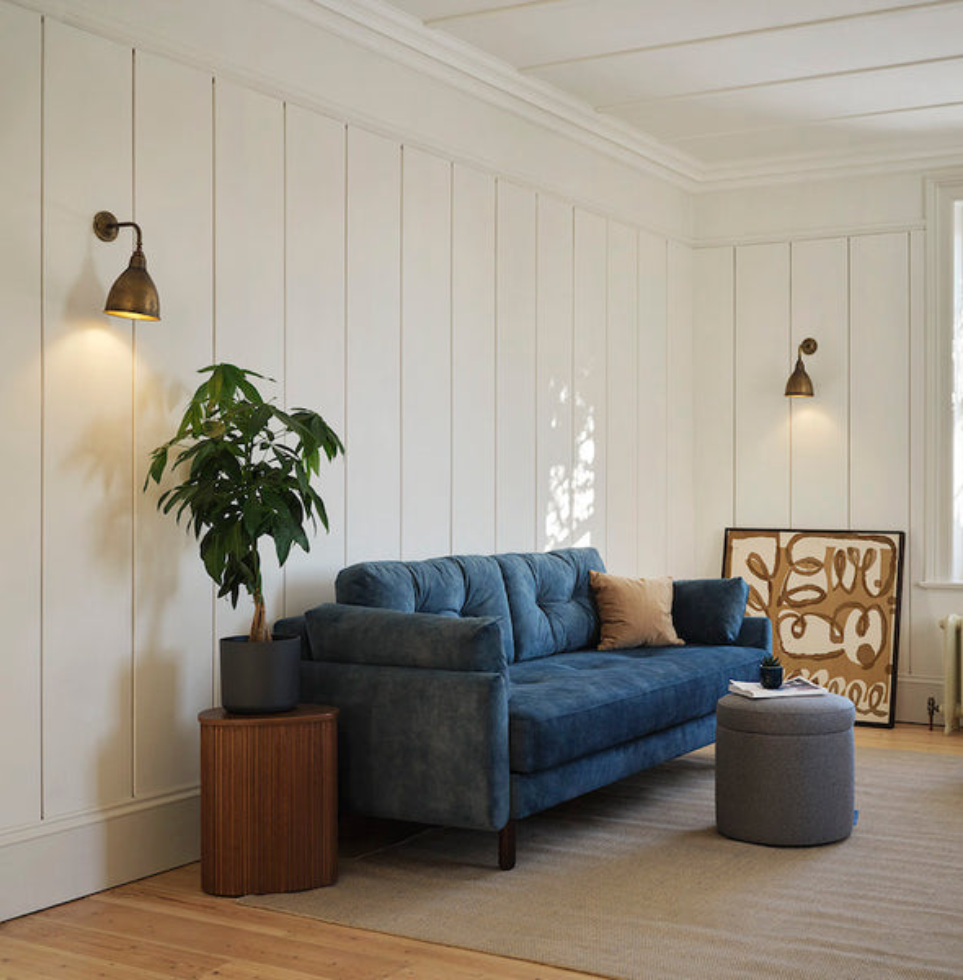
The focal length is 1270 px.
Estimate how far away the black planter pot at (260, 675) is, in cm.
372.5
